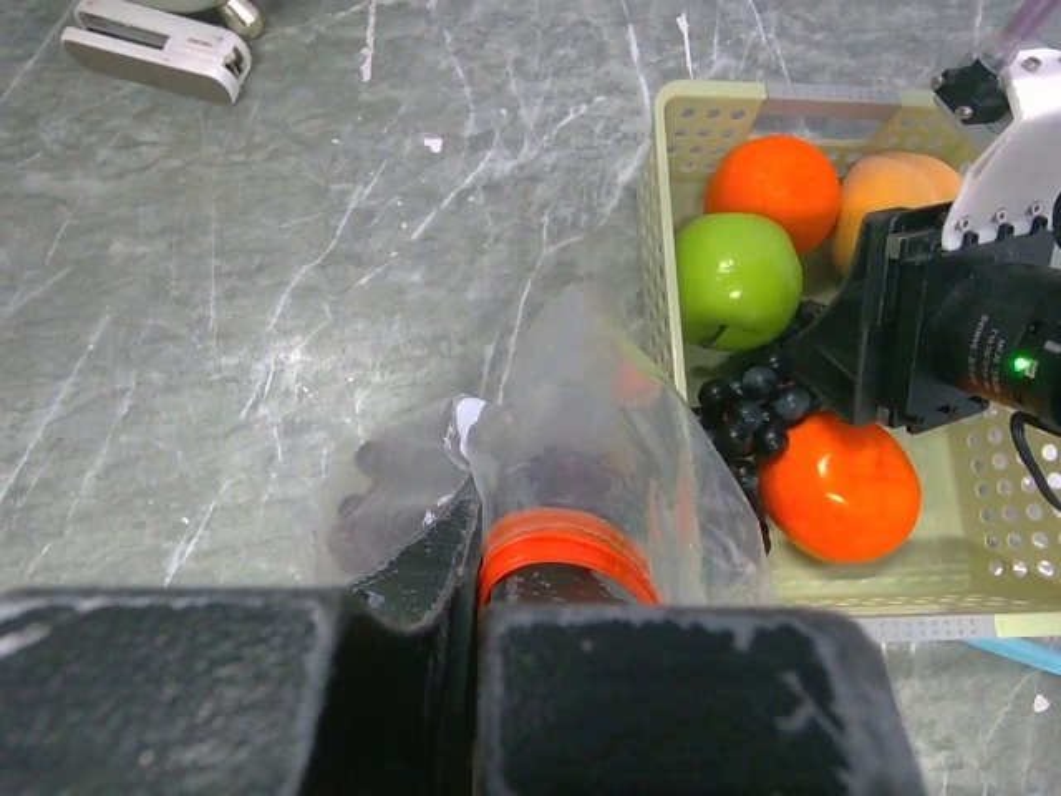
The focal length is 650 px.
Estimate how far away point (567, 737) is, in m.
0.030
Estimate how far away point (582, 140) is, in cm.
43.6
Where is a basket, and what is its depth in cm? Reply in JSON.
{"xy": [973, 572], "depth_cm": 38.2}
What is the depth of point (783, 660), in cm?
3.1
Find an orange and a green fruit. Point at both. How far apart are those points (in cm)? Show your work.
Orange: at (780, 178), depth ≈ 36.3 cm
Green fruit: at (738, 261), depth ≈ 34.2 cm
Offset across the image ≈ 6.0 cm
Depth offset = 36.3 - 34.2 = 2.1 cm
Distance = √(offset across the image² + depth offset²) = √(6.0² + 2.1²) = 6.4 cm
